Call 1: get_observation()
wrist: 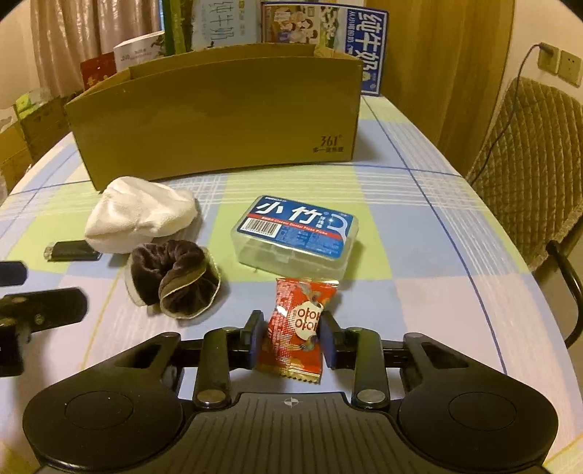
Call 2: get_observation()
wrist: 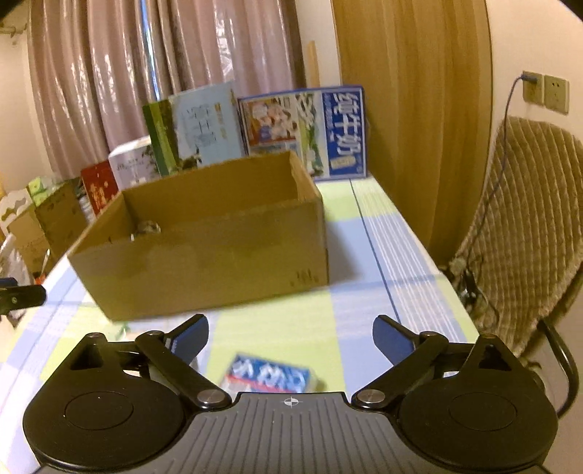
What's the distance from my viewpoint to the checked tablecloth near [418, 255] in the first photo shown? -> 21.7 centimeters
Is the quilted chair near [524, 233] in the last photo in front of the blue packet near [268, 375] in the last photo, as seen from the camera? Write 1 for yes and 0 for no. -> 0
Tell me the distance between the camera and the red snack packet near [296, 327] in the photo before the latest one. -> 13.3 centimeters
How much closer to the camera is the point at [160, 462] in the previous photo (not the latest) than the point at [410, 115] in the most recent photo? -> 59.7 centimeters
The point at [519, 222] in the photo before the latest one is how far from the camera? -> 53.9 centimeters
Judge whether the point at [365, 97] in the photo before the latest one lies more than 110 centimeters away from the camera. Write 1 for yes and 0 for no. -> 0
